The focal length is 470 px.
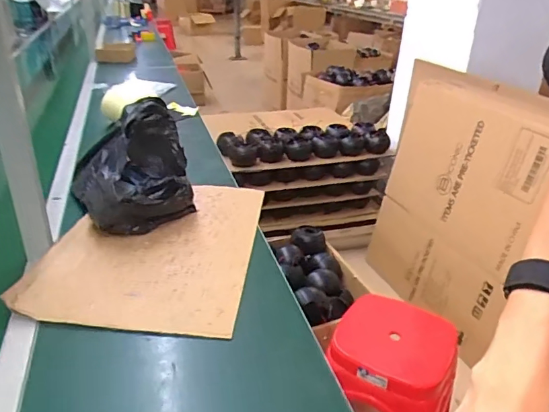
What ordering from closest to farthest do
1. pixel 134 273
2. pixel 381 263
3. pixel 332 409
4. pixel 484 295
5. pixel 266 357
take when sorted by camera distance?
pixel 332 409 → pixel 266 357 → pixel 134 273 → pixel 484 295 → pixel 381 263

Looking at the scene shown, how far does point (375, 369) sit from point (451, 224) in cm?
81.6

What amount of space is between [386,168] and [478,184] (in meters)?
0.673

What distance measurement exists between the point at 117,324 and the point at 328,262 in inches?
39.40

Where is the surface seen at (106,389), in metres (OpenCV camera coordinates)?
(-0.211, 0.231, 0.586)

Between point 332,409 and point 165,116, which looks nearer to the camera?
point 332,409

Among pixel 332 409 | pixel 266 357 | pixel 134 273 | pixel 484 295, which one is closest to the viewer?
pixel 332 409

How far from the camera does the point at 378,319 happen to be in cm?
114.8

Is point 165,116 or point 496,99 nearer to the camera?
point 165,116

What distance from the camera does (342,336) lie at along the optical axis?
3.580ft

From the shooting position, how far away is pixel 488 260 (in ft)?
4.989

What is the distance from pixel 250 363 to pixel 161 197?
40.8cm

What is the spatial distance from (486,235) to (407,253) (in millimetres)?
389

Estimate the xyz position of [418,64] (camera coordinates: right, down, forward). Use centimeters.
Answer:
(60.1, -59.3, 195.1)

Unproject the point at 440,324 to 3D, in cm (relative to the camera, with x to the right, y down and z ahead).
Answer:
(41.1, 29.4, 115.5)

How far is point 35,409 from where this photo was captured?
21.05 inches

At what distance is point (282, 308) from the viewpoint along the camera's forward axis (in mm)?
741

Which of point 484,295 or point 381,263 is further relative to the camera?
point 381,263

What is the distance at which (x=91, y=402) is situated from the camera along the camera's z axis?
56.0 centimetres

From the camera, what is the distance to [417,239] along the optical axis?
180.3 centimetres

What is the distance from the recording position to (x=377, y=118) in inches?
109.32

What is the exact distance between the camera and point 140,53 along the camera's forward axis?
2.472 metres

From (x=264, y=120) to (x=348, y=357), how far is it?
5.679ft
